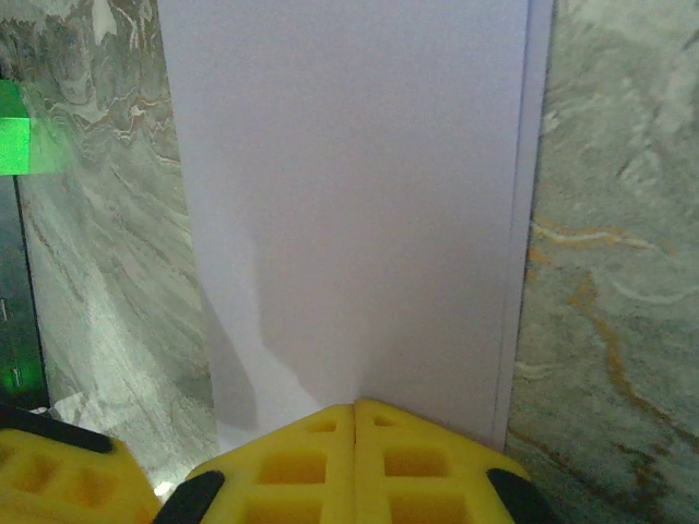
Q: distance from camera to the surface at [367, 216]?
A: 8.1 centimeters.
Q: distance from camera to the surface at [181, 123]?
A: 12.2 centimeters.
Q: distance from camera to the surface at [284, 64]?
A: 8.7 centimeters.
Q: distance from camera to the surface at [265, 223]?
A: 10.4 centimeters.
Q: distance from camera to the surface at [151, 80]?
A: 13.1 centimeters.
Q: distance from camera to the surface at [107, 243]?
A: 19.4 centimeters.
